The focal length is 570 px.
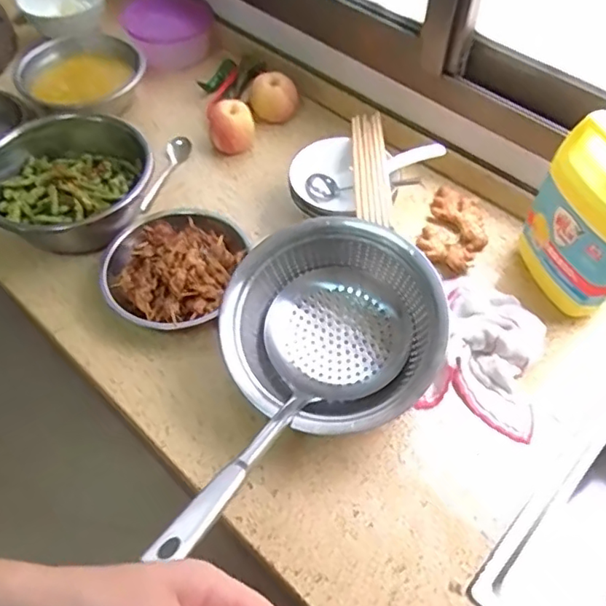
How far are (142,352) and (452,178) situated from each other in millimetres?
556

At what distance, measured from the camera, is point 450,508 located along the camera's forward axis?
60.4 centimetres

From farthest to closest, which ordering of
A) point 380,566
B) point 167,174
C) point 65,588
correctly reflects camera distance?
point 167,174
point 380,566
point 65,588

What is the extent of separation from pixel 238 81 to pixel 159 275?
49.3cm

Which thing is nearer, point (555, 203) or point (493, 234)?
point (555, 203)

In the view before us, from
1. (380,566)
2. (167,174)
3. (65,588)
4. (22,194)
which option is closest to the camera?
(65,588)

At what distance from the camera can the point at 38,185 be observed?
0.82 meters

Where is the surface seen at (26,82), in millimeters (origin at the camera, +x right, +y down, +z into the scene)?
(-489, -390, 1006)

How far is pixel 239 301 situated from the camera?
658 millimetres

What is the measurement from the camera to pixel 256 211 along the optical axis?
0.88 metres

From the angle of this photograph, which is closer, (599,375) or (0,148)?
(599,375)

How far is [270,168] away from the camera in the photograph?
2.995 feet

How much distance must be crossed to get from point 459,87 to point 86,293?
2.006 feet

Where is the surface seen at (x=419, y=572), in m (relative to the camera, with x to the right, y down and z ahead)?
(0.116, 0.268, 0.566)

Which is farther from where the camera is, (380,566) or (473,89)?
(473,89)

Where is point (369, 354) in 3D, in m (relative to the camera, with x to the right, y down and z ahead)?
(0.080, 0.062, 0.683)

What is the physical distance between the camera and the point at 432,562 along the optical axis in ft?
1.87

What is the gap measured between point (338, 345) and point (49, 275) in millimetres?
422

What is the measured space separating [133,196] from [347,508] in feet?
1.55

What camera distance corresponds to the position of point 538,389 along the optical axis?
68.9cm

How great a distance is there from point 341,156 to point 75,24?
0.65m

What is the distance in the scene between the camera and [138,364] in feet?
2.30

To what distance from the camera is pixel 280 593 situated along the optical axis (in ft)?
3.69
